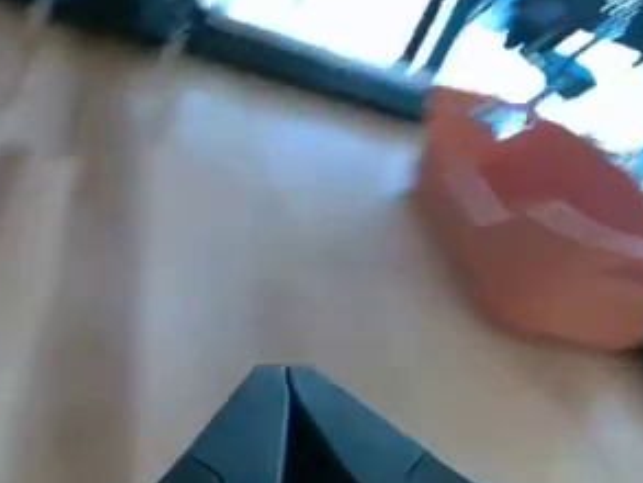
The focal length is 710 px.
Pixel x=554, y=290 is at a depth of 0.409 m.
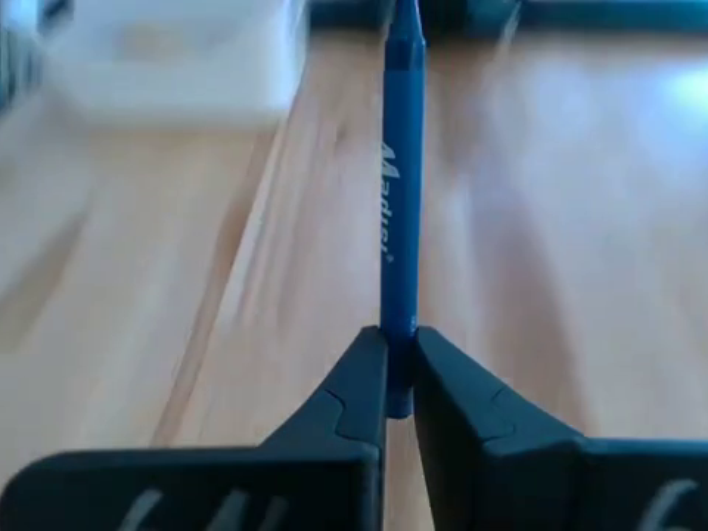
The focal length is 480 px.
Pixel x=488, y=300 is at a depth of 0.241 m.
